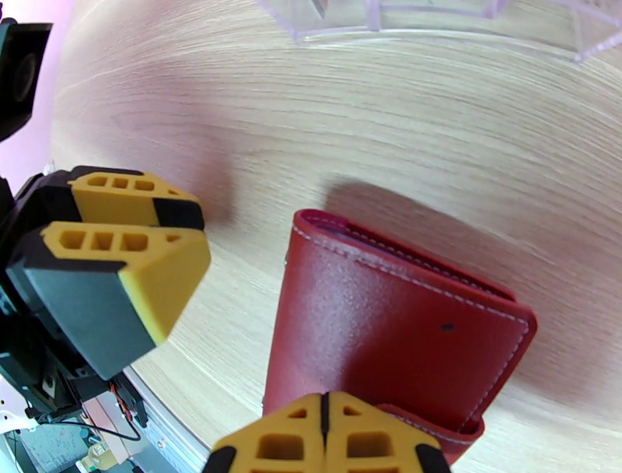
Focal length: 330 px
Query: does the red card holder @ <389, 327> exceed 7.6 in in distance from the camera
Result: No.
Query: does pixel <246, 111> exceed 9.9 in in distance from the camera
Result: No.
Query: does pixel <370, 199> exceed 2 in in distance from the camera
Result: Yes.
